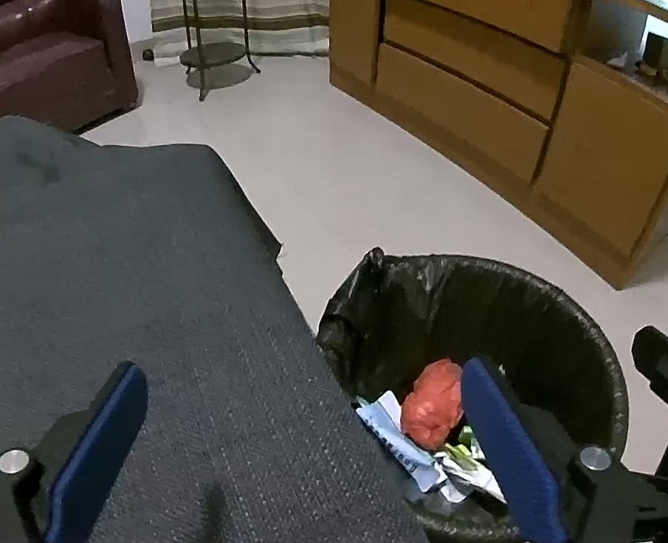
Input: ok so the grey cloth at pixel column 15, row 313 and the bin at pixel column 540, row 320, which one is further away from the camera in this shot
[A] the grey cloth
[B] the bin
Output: B
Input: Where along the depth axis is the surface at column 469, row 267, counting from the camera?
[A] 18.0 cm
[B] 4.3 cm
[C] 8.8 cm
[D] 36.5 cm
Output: D
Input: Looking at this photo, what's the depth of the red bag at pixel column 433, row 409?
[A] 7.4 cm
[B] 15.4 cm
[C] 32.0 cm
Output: C
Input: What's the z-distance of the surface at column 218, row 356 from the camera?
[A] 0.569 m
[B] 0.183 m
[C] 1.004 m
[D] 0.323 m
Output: B
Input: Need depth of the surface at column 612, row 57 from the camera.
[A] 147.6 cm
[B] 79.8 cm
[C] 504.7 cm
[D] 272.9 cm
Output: B
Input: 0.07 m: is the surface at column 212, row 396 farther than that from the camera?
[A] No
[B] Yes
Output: B
